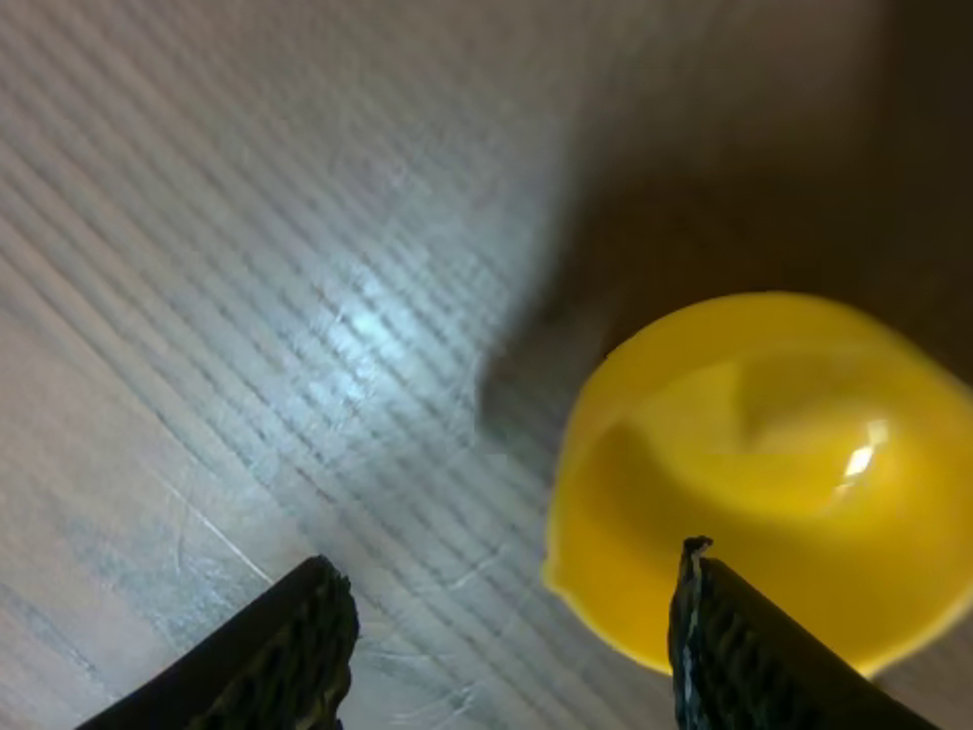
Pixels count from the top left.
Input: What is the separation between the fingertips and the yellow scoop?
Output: about 57 mm
